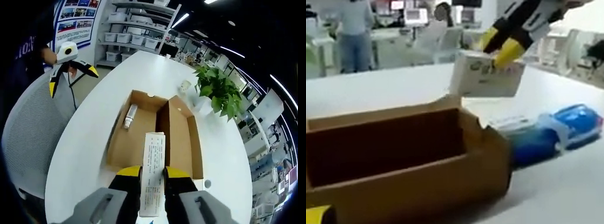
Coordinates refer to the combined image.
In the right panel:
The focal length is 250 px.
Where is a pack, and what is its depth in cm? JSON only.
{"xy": [485, 75], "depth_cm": 35.8}
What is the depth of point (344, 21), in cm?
243.1
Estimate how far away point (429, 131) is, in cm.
42.8
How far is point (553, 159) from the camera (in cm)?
44.9
